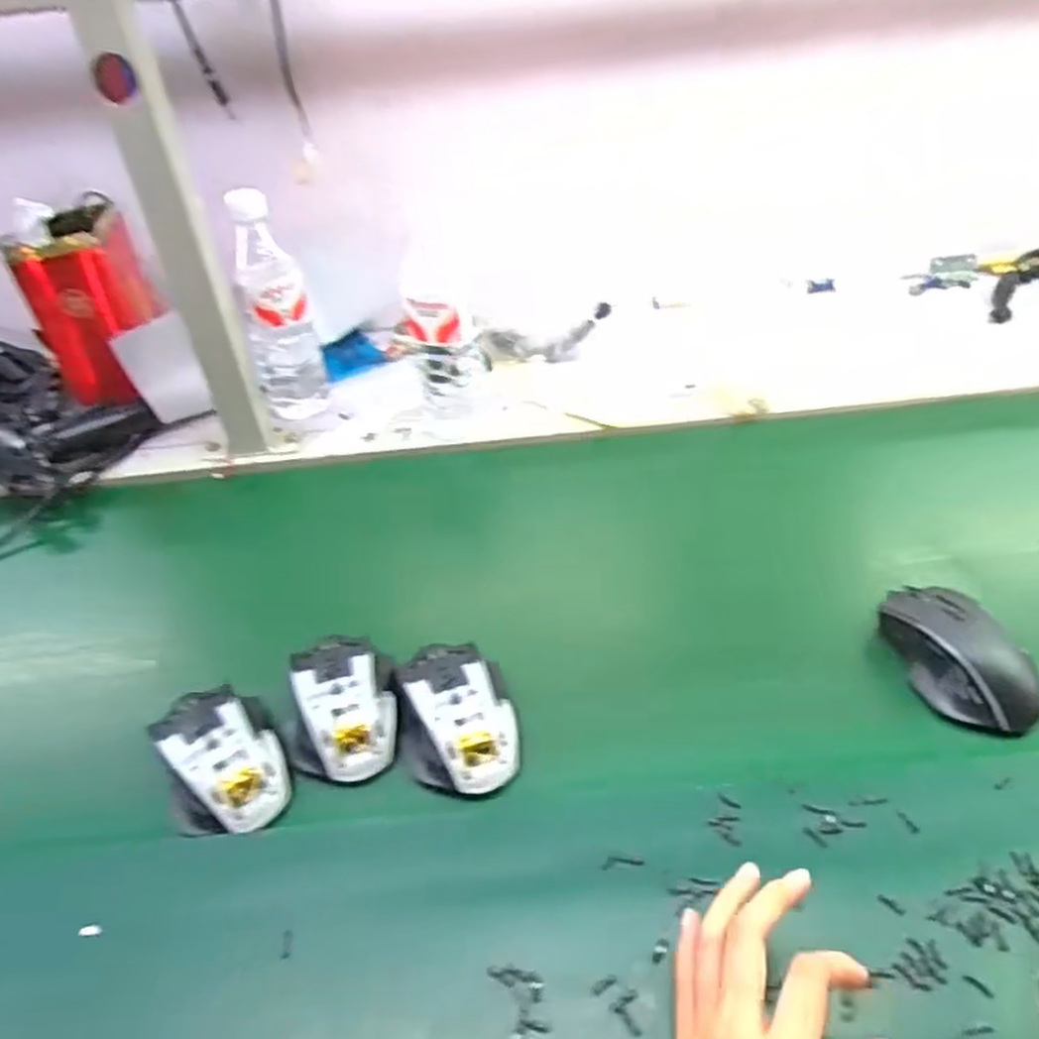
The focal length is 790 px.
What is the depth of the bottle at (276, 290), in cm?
79.3
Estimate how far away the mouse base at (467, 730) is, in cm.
51.5
